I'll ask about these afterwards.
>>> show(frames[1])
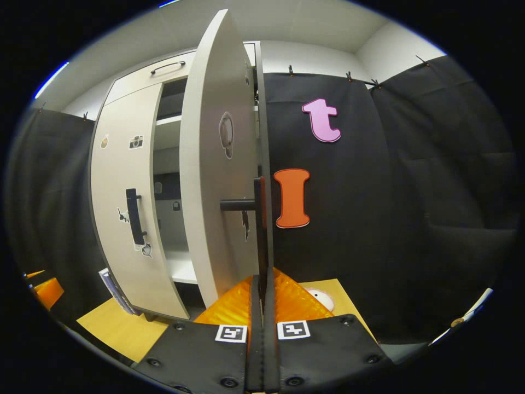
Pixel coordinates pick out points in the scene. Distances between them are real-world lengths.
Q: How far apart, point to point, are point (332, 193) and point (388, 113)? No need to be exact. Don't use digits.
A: Eighty-one centimetres.
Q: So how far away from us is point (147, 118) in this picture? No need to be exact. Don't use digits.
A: Twenty-six centimetres.
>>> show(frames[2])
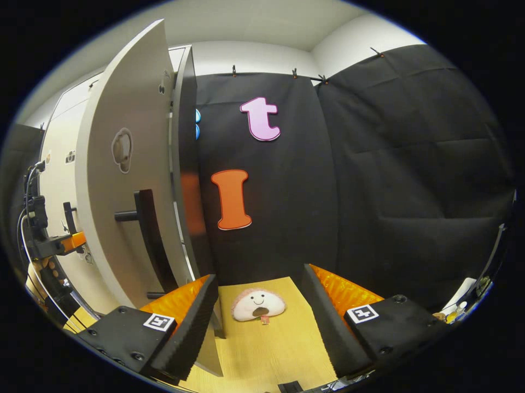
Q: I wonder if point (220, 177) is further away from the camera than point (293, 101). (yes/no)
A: No.
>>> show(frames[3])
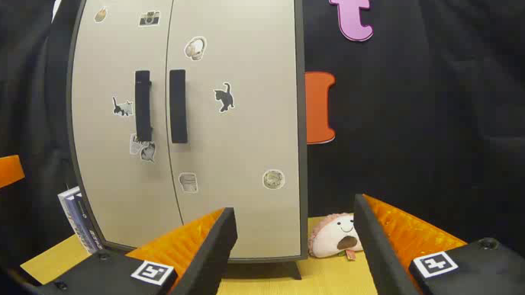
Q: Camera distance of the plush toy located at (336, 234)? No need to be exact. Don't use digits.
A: Sixty-nine centimetres.
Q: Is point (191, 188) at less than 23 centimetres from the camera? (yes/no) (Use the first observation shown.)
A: Yes.
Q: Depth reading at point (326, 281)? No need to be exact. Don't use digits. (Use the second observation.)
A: Eleven centimetres.
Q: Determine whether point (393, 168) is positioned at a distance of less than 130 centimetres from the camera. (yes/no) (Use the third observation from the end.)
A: Yes.
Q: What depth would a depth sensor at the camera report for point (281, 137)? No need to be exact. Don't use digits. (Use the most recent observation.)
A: Forty-eight centimetres.
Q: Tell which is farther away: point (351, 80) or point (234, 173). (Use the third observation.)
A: Point (351, 80).
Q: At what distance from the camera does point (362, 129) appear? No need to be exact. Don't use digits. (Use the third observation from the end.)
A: Eighty-eight centimetres.
